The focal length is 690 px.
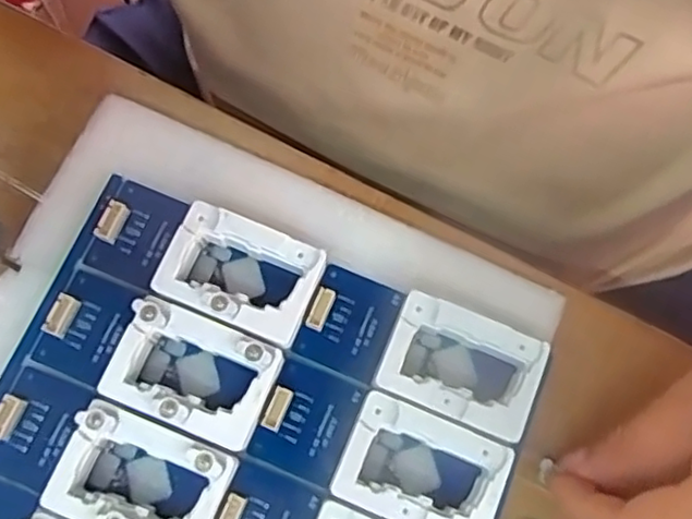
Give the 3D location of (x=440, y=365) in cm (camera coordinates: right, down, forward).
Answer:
(3.7, 4.1, 26.9)

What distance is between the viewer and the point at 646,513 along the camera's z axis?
0.701ft

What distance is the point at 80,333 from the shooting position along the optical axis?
0.267m

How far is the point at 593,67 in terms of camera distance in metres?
0.242

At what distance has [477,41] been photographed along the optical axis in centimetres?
25.6

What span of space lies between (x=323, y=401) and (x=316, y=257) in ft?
0.181

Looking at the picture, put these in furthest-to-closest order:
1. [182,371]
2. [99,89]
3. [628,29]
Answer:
[99,89]
[182,371]
[628,29]

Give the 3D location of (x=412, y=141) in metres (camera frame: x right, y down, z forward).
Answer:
(0.028, -0.049, 0.288)

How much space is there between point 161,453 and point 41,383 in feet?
0.192

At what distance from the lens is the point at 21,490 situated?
250 millimetres

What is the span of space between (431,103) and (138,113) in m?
0.123

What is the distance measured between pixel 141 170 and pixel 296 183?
2.56 inches

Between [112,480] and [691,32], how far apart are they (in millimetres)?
252

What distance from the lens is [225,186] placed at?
292 millimetres

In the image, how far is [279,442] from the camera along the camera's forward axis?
25.7 cm

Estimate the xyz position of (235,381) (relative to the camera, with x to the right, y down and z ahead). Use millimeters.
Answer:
(-42, 46, 260)

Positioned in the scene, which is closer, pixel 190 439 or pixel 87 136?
pixel 190 439

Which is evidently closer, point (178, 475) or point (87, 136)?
point (178, 475)

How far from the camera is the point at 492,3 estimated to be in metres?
0.248

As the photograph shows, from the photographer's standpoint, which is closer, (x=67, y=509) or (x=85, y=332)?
(x=67, y=509)

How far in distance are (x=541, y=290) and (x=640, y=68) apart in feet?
0.305

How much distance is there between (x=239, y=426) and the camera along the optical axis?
9.67 inches

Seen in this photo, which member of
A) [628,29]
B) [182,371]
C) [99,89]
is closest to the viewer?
[628,29]
